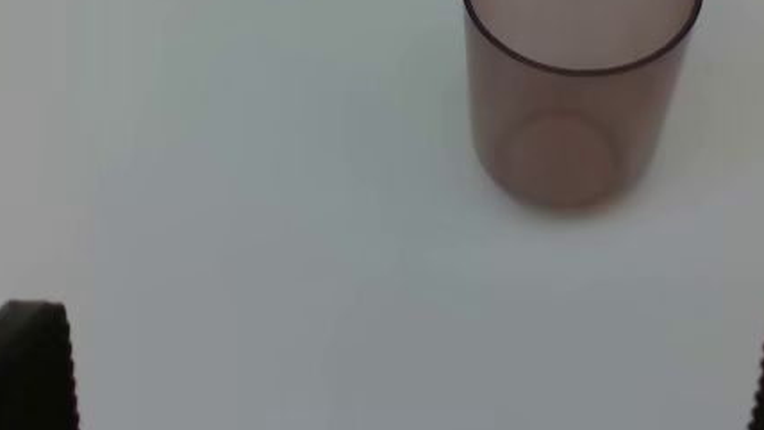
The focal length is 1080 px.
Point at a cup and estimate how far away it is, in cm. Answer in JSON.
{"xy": [581, 54], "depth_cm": 36.8}
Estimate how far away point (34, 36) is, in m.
0.448
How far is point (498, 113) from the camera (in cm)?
34.7
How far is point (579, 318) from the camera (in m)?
0.367
